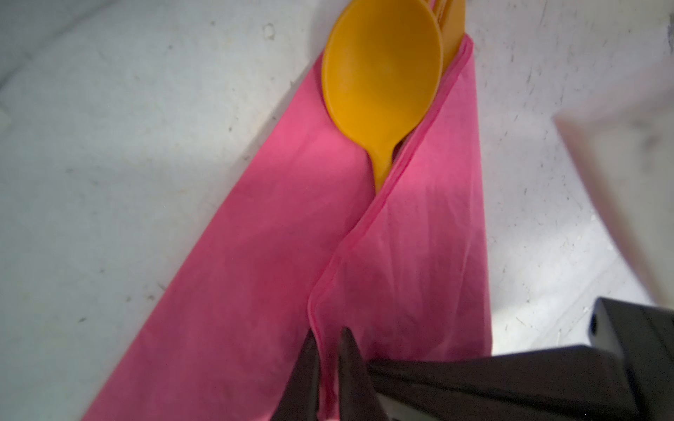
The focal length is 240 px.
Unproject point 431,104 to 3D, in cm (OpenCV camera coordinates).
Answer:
(3.7, -3.6, 8.7)

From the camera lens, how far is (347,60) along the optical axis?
7.9cm

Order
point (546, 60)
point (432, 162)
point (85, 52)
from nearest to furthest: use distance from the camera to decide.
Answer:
point (85, 52) < point (432, 162) < point (546, 60)

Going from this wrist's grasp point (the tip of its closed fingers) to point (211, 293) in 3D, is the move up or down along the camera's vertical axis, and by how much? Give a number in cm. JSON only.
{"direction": "up", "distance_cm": 2.4}

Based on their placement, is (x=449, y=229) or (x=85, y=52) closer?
(x=85, y=52)

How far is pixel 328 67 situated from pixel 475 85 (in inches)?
3.05

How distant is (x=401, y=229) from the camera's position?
0.312 ft

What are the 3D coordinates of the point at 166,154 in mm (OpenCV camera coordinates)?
(-50, -15, 73)

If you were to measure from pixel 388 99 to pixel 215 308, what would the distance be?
0.297 ft

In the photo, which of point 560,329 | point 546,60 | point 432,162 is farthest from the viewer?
point 560,329

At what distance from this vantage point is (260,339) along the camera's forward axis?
8.6cm

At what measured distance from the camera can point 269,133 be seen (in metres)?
0.08

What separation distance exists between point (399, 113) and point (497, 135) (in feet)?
0.22

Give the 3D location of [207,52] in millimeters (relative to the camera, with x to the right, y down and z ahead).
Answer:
(-38, -45, 73)

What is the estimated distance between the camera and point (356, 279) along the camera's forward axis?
0.09 m

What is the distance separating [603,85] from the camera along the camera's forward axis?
14.6 centimetres

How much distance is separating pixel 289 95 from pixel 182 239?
0.06 metres

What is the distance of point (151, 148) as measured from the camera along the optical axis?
71mm

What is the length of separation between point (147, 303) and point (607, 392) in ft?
0.43

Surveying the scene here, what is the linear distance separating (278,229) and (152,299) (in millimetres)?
45

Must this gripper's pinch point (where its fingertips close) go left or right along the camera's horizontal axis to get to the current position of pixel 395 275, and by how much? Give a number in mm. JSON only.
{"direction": "right", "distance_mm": 27}

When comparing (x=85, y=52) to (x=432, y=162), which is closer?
(x=85, y=52)

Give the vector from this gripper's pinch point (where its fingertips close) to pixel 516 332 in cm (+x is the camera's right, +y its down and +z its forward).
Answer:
(11.6, 2.2, 5.2)

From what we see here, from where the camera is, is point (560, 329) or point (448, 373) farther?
point (560, 329)

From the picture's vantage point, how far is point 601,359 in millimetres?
66

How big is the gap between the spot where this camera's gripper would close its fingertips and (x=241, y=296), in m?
0.04

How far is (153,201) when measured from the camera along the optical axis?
7.3cm
